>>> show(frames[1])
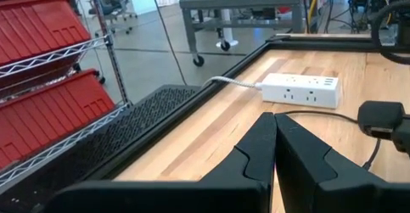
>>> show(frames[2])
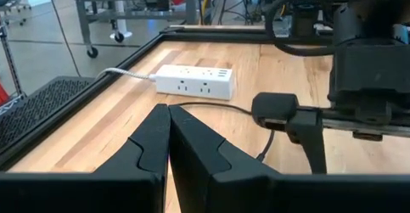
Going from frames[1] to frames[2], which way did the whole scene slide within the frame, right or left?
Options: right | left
left

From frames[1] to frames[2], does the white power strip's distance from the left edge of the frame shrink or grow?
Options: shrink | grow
shrink

